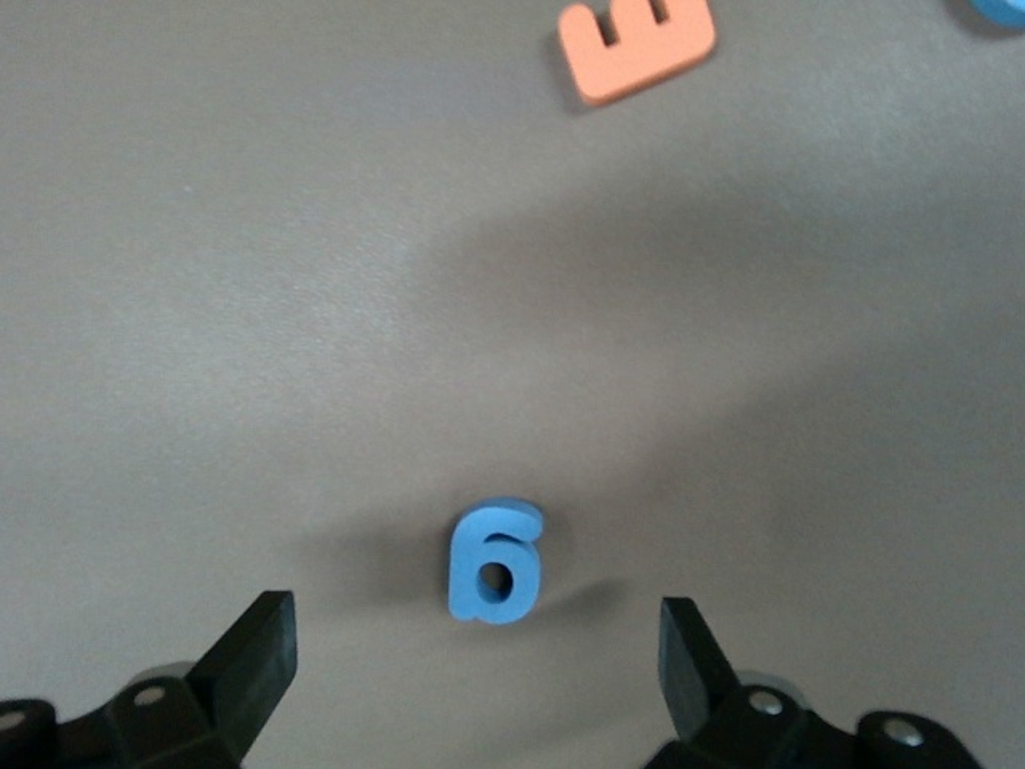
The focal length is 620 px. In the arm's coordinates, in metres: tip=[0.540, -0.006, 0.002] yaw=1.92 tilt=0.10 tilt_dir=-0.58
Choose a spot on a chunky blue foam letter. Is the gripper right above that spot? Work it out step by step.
Chunky blue foam letter: at (497, 532)
Where the gripper would land: (478, 624)
Error right in the image: about 0.005 m
Error up in the image: about 0.026 m
Image right, in the arm's axes = (cos(yaw), sin(yaw)) = (cos(1.92), sin(1.92)) = (-0.342, 0.940)
Image up, in the arm's axes = (-sin(yaw), cos(yaw)) = (-0.940, -0.342)
Move = error right * image right + error up * image up = 0.005 * (-0.342, 0.940) + 0.026 * (-0.940, -0.342) = (-0.026, -0.004) m
Target = tip + move = (0.540, -0.006) + (-0.026, -0.004) = (0.514, -0.010) m
Distance to move = sqrt((-0.026)^2 + (-0.004)^2) = 0.026 m
Lined up (within 0.02 m)? 0.026 >= 0.02, so no
